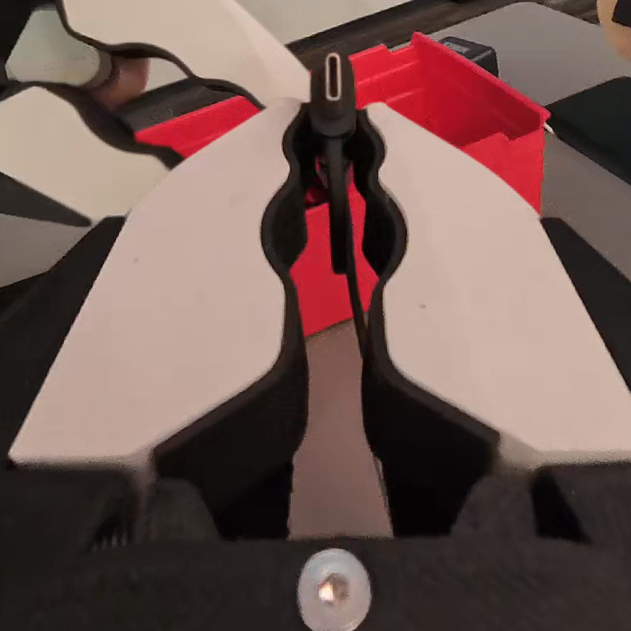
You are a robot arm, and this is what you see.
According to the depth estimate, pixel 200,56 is 164 millimetres from the camera.
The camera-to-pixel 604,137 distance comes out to 520 millimetres.
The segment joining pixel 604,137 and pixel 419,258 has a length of 512 millimetres.
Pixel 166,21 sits 162 millimetres from the camera.
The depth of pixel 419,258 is 89 millimetres.
